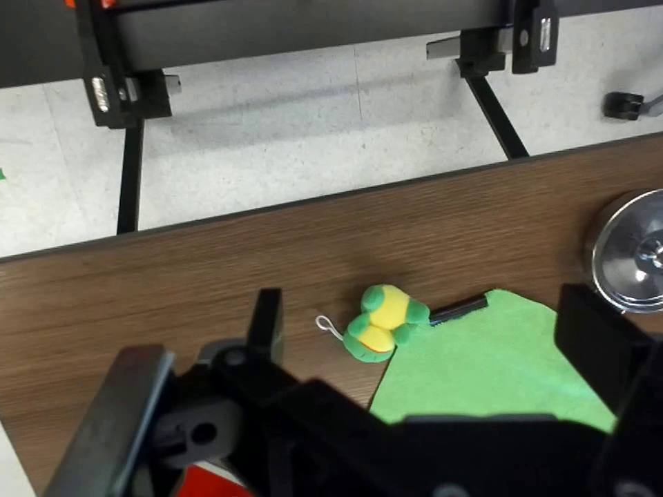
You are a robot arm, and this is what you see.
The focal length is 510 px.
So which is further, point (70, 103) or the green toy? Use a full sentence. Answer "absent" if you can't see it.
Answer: Between point (70, 103) and the green toy, the more distant from the lens is point (70, 103).
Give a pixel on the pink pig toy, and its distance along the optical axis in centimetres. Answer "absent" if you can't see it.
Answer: absent
